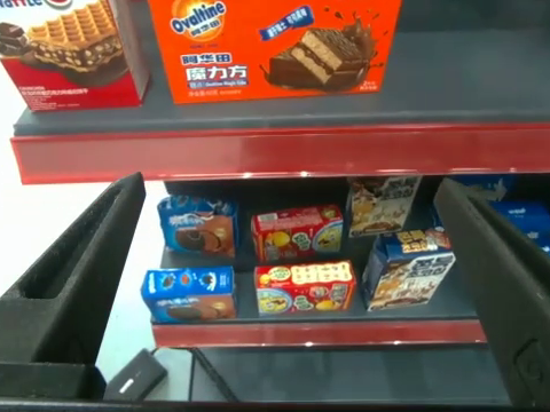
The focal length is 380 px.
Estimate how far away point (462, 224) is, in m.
0.110
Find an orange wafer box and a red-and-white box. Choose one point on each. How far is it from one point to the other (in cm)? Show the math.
Orange wafer box: pixel (268, 49), depth ≈ 28.2 cm
Red-and-white box: pixel (75, 68), depth ≈ 28.9 cm
Difference in the image plane ≈ 14.9 cm
Depth difference = 28.9 - 28.2 = 0.7 cm
Distance = sqrt(difference in the image plane^2 + depth difference^2) = sqrt(14.9^2 + 0.7^2) = 14.9 cm
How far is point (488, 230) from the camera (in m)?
0.099
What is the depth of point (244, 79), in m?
0.301
